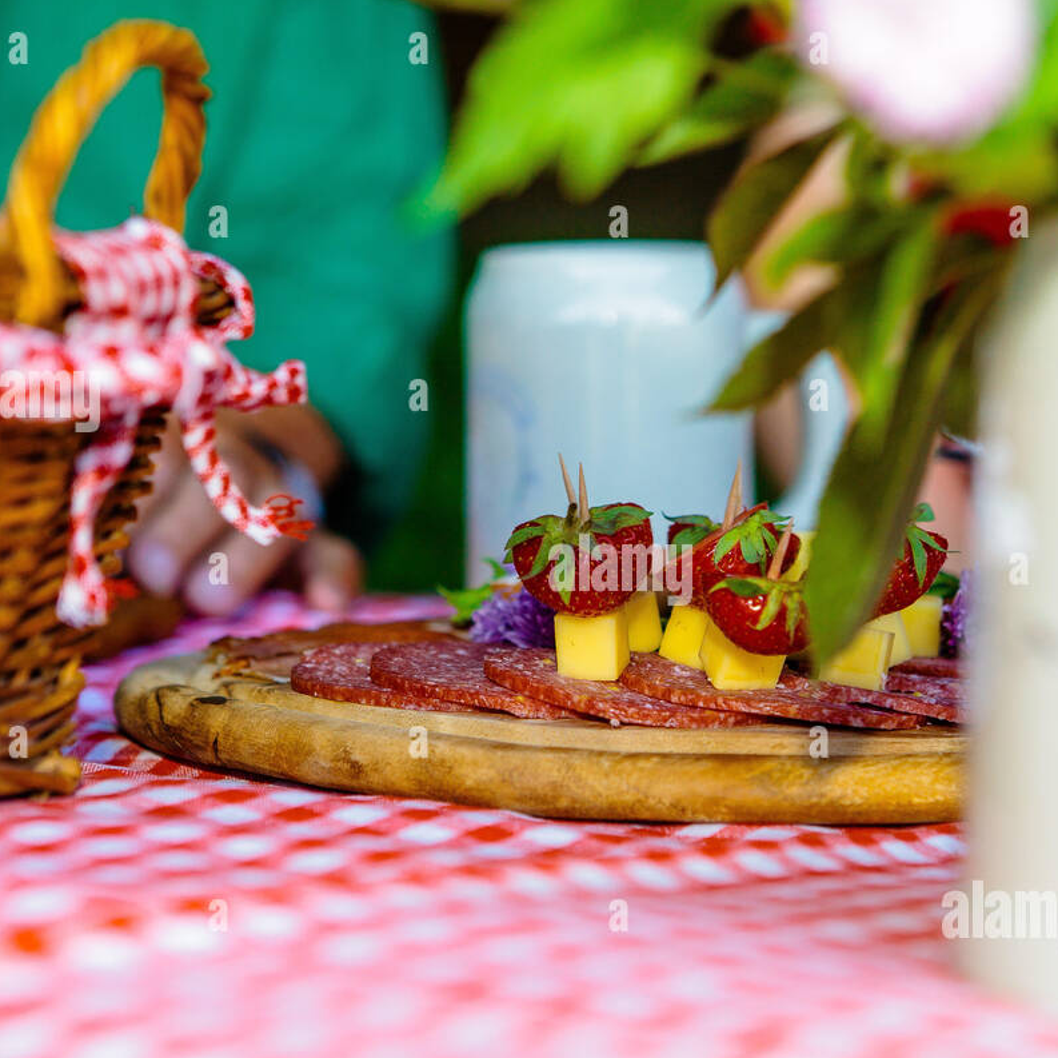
[request] Between the salami slice @ (757,703) and the green leaf @ (886,475), which is nearer the lens?
[reply] the green leaf
[request] Check which of the picnic food platter @ (531,750) and the white ceramic jug @ (614,386) is farther from the camera.
[reply] the white ceramic jug
[request] How long is the green leaf @ (886,475) from one end to the other?
[reply] 86 millimetres
[request] Width of the strawberry @ (585,558) please.
[reply] 38 millimetres
[request] What is the Euclidean distance between the white ceramic jug @ (614,386) and the picnic food platter @ (531,750)?
[reply] 289 millimetres
[request] longest dimension the salami slice @ (757,703)
[reply] 81 millimetres
